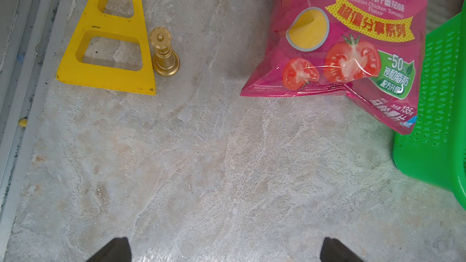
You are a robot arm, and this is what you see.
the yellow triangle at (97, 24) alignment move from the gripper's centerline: 13.9 centimetres left and 8.0 centimetres up
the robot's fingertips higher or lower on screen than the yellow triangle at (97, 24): lower
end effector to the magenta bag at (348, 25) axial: 15.4 centimetres
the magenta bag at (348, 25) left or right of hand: right
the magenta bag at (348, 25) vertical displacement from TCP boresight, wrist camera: 8.0 centimetres up
